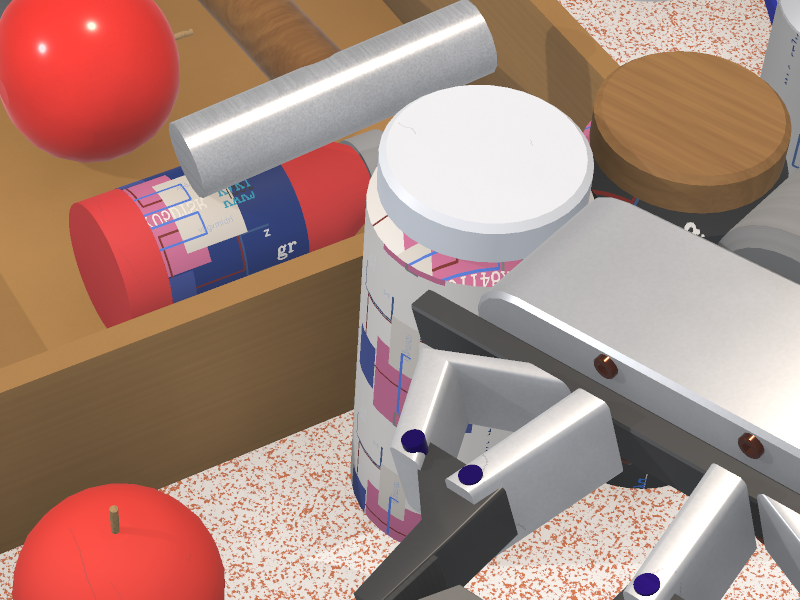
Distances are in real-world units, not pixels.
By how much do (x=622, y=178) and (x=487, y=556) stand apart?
24.4 centimetres

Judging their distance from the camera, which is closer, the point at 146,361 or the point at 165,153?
the point at 146,361

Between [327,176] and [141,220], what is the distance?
6.7 cm

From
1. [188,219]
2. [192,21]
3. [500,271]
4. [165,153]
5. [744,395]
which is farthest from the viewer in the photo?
[192,21]

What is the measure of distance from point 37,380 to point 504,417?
0.825 feet

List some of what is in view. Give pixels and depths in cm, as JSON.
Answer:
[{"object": "bottle", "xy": [216, 232], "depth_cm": 71.1}]

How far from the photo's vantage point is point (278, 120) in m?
0.697

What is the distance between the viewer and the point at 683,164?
0.604 meters

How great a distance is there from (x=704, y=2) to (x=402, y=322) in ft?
1.077

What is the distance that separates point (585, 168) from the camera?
0.591 m

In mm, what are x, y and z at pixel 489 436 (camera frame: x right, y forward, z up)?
(27, 634, -41)

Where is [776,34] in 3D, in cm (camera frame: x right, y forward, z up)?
(12.0, 68.3, 8.5)

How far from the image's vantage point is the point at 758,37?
2.851ft

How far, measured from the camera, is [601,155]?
617mm

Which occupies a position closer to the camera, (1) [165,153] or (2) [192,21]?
(1) [165,153]

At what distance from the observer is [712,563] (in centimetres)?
36.7

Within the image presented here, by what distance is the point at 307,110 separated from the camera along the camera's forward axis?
0.700 metres

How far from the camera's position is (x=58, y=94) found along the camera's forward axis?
2.447ft
